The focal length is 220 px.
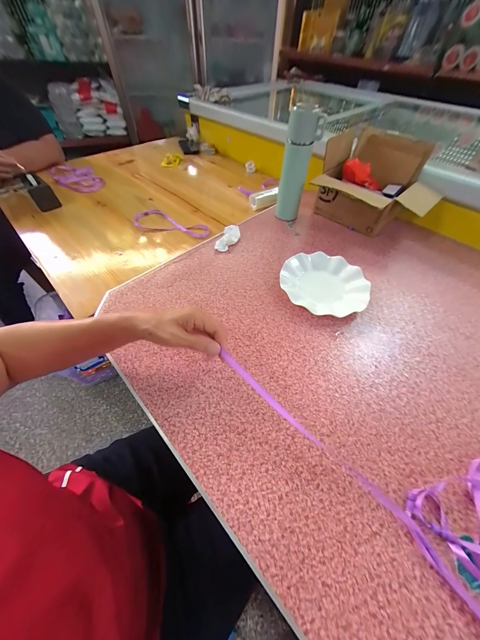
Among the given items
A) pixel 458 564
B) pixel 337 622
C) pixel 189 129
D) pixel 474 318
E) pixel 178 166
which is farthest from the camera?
pixel 189 129

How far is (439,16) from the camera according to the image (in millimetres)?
1040

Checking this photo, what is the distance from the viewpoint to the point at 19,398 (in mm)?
1018

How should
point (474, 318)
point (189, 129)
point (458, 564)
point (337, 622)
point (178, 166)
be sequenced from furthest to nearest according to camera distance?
1. point (189, 129)
2. point (178, 166)
3. point (474, 318)
4. point (458, 564)
5. point (337, 622)

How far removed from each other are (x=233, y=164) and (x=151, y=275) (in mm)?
751

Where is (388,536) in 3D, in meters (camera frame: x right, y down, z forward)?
(0.173, 0.253, 0.258)

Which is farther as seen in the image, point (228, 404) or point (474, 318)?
point (474, 318)

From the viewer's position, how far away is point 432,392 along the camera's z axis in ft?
1.179

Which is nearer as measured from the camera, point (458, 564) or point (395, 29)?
point (458, 564)

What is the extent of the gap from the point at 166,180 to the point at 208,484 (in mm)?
986

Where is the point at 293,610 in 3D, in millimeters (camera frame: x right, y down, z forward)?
(54, 292, 222)

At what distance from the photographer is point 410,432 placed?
1.063 feet

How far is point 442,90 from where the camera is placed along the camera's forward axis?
1178 millimetres

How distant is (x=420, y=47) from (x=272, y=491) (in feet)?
6.661

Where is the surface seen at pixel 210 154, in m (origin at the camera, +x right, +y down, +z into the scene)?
(-0.131, -0.747, 0.993)

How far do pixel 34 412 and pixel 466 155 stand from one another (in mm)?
2636

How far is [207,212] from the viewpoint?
745 millimetres

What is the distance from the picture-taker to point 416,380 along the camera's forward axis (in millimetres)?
371

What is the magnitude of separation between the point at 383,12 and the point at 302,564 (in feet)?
6.892

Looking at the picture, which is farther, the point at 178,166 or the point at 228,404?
the point at 178,166

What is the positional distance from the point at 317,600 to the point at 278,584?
4.1cm

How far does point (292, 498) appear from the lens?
10.87 inches

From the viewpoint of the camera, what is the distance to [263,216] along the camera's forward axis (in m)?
0.657
